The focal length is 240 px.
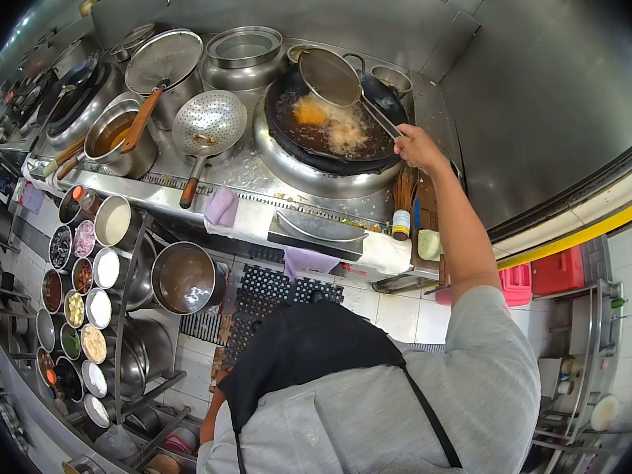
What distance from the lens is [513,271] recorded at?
0.938 meters

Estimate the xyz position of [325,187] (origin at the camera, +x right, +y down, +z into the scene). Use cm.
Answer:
(2.8, -14.9, 72.9)

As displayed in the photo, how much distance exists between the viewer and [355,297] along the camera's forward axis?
1386 millimetres

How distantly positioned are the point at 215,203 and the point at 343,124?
0.433 metres

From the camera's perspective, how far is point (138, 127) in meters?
0.395

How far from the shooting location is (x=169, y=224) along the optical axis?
0.797m

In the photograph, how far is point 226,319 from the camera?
49.38 inches

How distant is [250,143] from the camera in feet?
2.484

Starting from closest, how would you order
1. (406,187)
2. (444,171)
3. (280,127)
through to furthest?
(444,171), (280,127), (406,187)

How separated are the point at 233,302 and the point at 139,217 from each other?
0.810 metres

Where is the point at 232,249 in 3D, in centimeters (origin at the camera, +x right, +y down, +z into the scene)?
(-47.1, 7.1, 130.4)

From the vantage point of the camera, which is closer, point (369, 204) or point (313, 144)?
point (313, 144)

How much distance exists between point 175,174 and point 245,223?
333 millimetres

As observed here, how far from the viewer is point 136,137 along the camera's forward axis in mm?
382

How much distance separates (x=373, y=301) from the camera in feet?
4.602

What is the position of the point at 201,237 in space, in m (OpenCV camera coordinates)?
(-0.600, 0.002, 1.170)

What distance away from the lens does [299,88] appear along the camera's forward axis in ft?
2.296

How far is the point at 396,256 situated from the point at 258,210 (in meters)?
0.402

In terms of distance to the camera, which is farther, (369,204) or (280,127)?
(369,204)

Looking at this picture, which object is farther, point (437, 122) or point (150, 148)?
point (437, 122)

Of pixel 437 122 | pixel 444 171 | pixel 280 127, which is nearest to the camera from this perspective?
pixel 444 171

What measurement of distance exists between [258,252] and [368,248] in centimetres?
85.2

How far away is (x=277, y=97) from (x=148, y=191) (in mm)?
489
